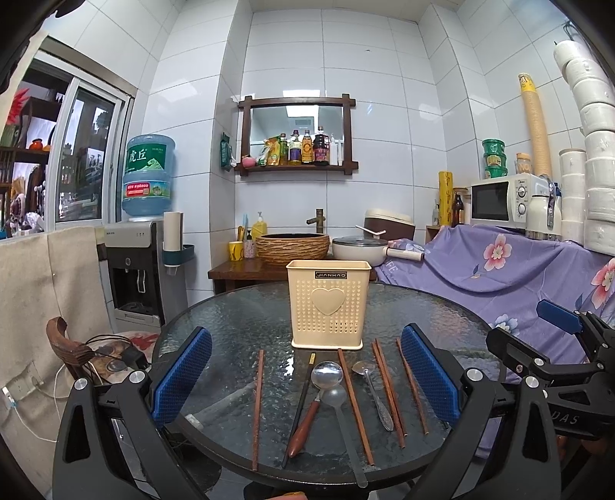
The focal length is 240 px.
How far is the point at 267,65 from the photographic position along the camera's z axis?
4.249 feet

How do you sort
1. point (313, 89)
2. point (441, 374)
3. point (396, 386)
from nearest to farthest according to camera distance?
point (441, 374), point (396, 386), point (313, 89)

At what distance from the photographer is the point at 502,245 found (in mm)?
734

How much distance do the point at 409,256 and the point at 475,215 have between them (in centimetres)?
51.6

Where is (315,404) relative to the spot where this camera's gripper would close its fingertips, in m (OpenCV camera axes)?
(0.011, 0.152, 0.131)

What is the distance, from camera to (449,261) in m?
0.986

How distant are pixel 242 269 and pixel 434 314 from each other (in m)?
0.879

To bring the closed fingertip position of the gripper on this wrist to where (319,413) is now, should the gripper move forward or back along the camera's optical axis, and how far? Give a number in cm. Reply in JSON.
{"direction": "forward", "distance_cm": 12.2}

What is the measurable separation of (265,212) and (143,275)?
0.855 metres

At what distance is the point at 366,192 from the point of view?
145.6 centimetres

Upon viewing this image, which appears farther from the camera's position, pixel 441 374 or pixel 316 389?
pixel 316 389

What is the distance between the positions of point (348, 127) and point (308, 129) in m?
0.263

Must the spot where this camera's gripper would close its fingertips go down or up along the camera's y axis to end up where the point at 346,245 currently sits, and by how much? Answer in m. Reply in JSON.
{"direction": "up", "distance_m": 0.098}

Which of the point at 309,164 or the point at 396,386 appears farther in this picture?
the point at 309,164

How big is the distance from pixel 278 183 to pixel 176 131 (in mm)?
720

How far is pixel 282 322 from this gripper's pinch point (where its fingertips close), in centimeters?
42.9

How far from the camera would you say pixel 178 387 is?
0.076 m

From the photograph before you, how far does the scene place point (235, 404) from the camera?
26.3cm

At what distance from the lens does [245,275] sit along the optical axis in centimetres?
107.0

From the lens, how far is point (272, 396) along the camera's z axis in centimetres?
28.6

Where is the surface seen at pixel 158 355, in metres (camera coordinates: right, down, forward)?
(-0.278, 0.182, 0.351)

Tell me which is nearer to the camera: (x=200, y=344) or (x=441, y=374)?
(x=441, y=374)

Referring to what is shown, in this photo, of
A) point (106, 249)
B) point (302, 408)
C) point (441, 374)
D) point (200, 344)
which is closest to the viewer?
point (441, 374)

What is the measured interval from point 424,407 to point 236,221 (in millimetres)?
1462

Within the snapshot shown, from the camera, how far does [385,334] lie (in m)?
0.469

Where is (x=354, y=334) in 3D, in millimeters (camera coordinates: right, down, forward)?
(86, 137, 408)

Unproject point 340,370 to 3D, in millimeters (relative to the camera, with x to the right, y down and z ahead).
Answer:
(49, 165, 317)
